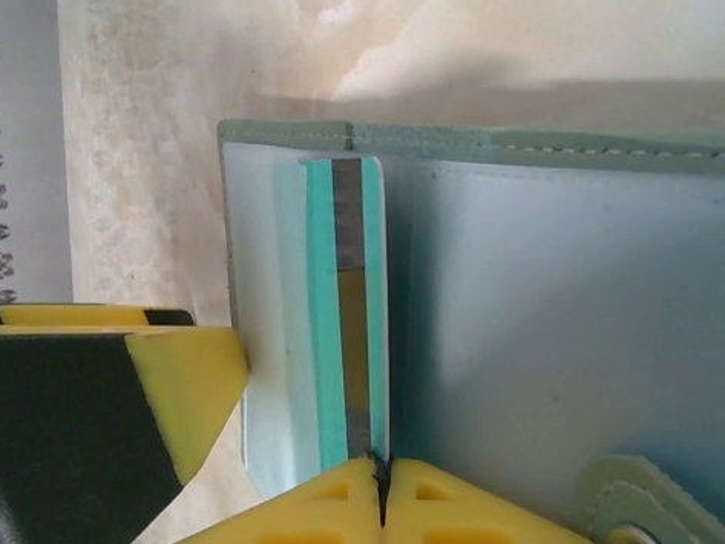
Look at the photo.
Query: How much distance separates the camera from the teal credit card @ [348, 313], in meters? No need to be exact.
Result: I'd say 0.10 m.
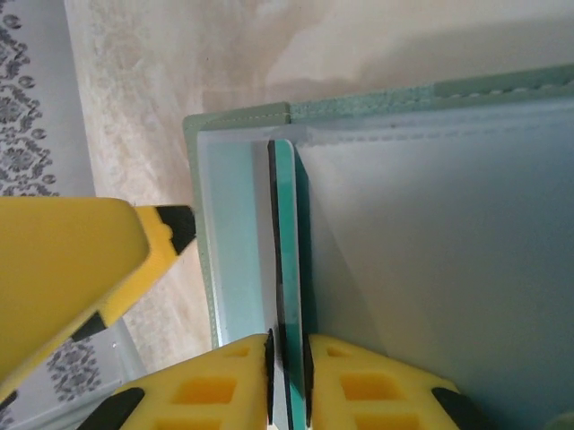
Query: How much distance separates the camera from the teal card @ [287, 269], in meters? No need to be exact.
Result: I'd say 0.09 m.
